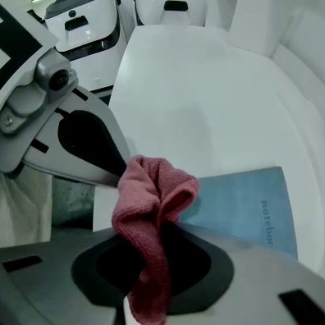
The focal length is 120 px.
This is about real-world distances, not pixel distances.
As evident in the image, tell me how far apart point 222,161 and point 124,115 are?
6.27 inches

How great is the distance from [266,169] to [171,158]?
13.9 cm

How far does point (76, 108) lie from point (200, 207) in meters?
0.16

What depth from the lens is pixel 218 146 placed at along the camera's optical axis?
6.58 inches

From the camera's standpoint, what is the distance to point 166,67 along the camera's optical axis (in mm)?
240

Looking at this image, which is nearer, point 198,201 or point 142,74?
point 198,201

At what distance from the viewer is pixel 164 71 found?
233 millimetres

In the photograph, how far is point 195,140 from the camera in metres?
0.17

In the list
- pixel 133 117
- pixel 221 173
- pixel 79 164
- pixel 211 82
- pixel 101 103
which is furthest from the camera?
pixel 211 82

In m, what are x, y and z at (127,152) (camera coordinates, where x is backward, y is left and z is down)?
(-0.137, 0.040, -0.012)

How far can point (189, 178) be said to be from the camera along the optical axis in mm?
105

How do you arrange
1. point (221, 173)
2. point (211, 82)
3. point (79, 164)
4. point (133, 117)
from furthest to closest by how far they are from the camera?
1. point (211, 82)
2. point (133, 117)
3. point (221, 173)
4. point (79, 164)

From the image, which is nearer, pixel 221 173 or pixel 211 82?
pixel 221 173

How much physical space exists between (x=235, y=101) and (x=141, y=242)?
0.26 meters

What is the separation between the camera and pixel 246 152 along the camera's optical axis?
0.17 meters

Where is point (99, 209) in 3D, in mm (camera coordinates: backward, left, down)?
(-133, 75, 57)

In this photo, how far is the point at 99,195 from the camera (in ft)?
0.46

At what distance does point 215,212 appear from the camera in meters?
0.13

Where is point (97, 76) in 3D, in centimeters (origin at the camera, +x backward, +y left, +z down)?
(-87.6, 56.3, -75.5)

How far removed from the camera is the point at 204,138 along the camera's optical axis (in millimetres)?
172

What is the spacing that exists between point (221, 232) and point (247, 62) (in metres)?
0.46

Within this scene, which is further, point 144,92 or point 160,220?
point 144,92

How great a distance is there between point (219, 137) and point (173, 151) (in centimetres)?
7.4
